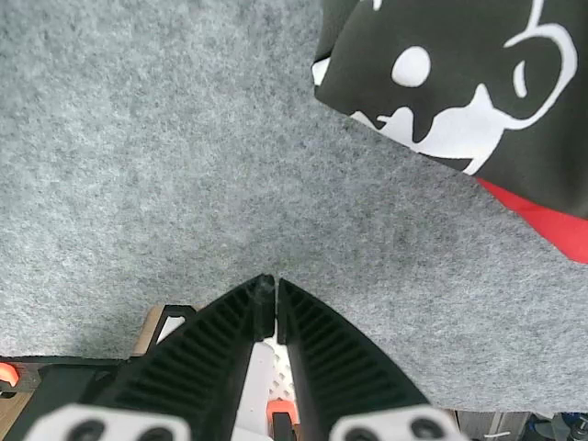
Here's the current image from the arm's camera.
pixel x=205, y=303 depth from viewpoint:
23.8 cm
pixel x=310, y=307 depth from viewpoint:
11.6 cm
pixel x=218, y=318 depth from viewpoint:
10.8 cm
